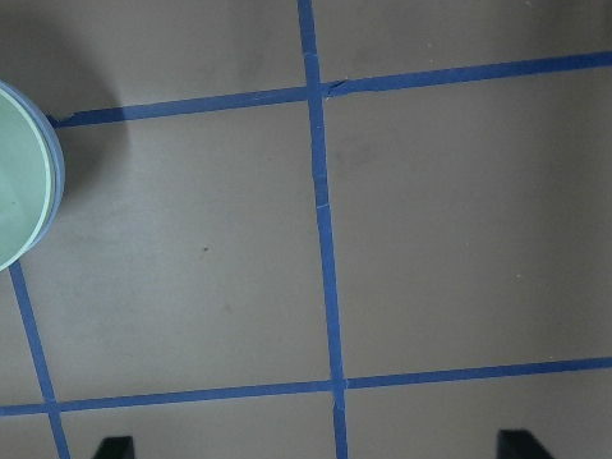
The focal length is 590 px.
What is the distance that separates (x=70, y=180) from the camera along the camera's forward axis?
0.44m

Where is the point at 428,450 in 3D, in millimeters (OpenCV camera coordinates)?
(107, 193, 523)

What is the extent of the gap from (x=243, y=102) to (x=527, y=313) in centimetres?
27.8

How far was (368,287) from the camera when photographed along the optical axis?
47.1 cm

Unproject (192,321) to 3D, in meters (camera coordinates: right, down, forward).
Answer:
(-0.093, 0.075, 0.478)

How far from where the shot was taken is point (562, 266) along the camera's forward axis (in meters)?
0.47

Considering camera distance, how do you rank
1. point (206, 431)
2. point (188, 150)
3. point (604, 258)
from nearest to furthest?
1. point (188, 150)
2. point (604, 258)
3. point (206, 431)

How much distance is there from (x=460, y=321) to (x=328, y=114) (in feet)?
0.65

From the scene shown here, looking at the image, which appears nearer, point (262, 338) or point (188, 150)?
point (188, 150)

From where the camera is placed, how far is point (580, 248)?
0.46 metres

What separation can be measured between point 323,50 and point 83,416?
36.5cm

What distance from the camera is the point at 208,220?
0.45 meters

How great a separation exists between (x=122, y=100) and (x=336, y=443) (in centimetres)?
33.7

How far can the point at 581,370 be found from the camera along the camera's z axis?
19.68 inches

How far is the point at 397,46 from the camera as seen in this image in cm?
41.4

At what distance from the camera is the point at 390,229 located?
45.5 cm

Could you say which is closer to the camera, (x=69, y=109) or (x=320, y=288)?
(x=69, y=109)

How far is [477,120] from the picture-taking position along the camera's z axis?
430mm

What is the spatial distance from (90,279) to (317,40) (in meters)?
0.26

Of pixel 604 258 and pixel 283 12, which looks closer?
pixel 283 12

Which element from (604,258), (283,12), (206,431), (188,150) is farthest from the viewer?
(206,431)

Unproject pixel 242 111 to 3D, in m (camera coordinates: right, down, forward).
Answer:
(-0.046, -0.085, 0.426)

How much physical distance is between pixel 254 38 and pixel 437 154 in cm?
15.5
